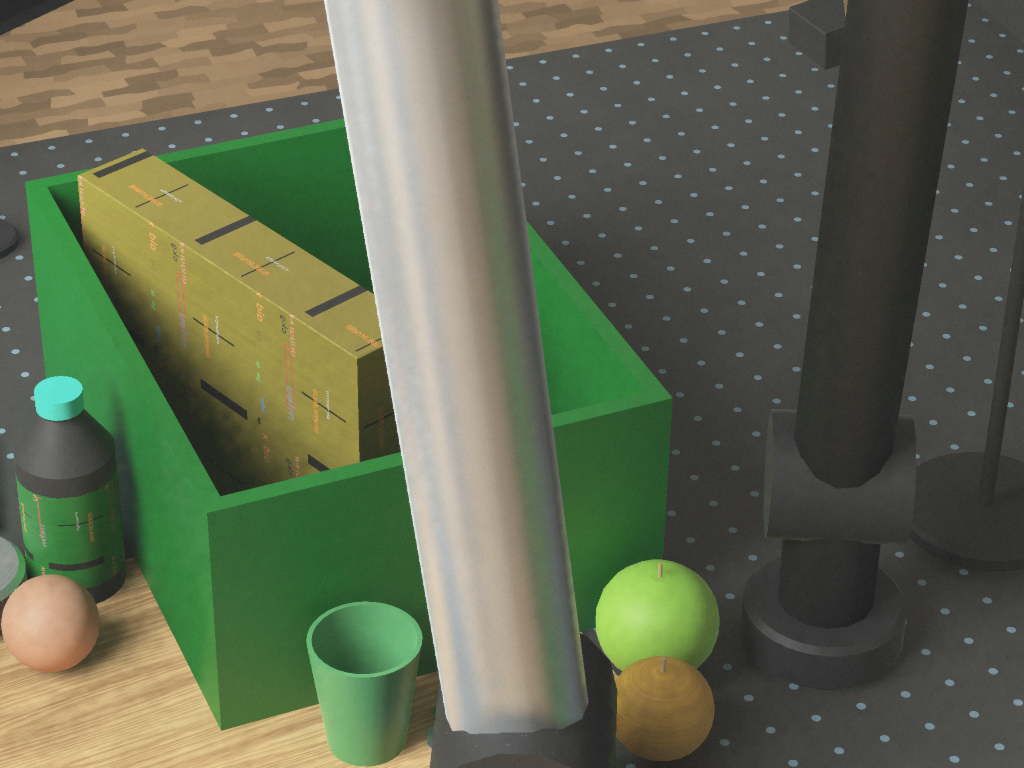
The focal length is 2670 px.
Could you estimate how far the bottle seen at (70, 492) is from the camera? 5.5 ft
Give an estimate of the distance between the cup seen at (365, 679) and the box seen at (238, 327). 0.9 ft
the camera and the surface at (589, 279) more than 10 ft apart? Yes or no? no
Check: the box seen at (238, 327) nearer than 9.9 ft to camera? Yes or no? yes
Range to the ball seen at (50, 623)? 5.4 ft
